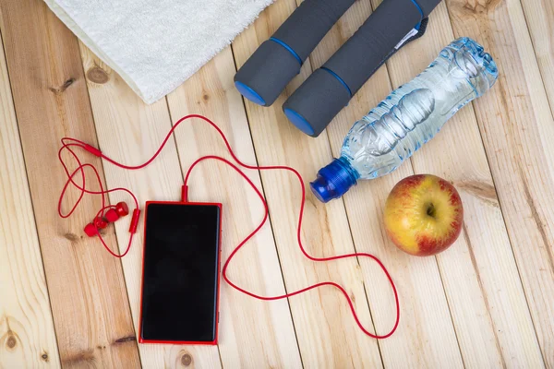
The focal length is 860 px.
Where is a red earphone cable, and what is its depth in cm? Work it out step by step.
Location: (249, 236)
Opposite edges: (64, 139), (396, 294)
Apparent span = sqrt((396 - 64)^2 + (294 - 139)^2) = 366 px
Real span ≈ 35.5 cm
Depth = focal length * real span / apparent span = 860 * 35.5 / 366 = 83.4 cm
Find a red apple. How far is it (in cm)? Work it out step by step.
Location: (423, 215)
Opposite edges: (418, 255), (428, 174)
Apparent span = sqrt((428 - 418)^2 + (255 - 174)^2) = 82 px
Real span ≈ 7.3 cm
Depth = focal length * real span / apparent span = 860 * 7.3 / 82 = 76.6 cm
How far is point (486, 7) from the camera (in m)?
0.839
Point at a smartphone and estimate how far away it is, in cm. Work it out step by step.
Location: (181, 273)
Opposite edges: (177, 343), (183, 203)
Apparent span = sqrt((183 - 177)^2 + (343 - 203)^2) = 140 px
Real span ≈ 13.2 cm
Depth = focal length * real span / apparent span = 860 * 13.2 / 140 = 81.1 cm
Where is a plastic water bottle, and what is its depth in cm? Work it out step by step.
Location: (408, 118)
Opposite edges: (316, 196), (487, 53)
Apparent span = sqrt((487 - 316)^2 + (196 - 53)^2) = 223 px
Real span ≈ 21.2 cm
Depth = focal length * real span / apparent span = 860 * 21.2 / 223 = 81.8 cm
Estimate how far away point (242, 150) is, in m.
0.830
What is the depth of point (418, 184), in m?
0.767
